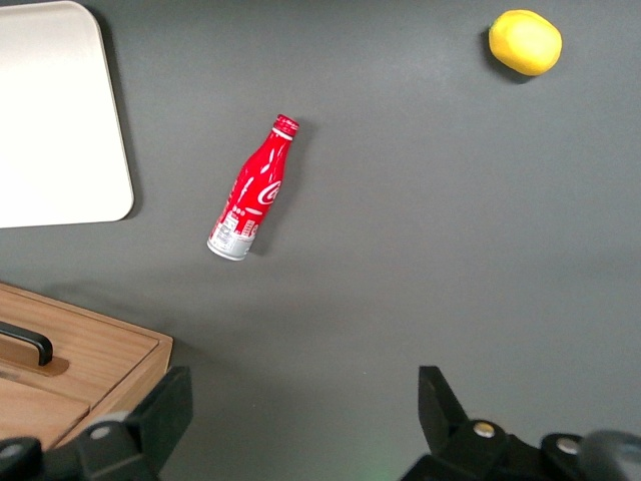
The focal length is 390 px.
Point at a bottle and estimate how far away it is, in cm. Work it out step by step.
Pixel: (254, 190)
Edge pixels: (223, 257), (289, 118)
Span in the image = √((289 - 223)² + (257 - 118)²) = 154 px
Real span ≈ 18.9 cm
Depth = focal length · real span / span in the image = 390 · 18.9 / 154 = 47.9 cm
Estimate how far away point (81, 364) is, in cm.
47.2
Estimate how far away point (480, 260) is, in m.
0.51
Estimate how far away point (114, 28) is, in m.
0.47
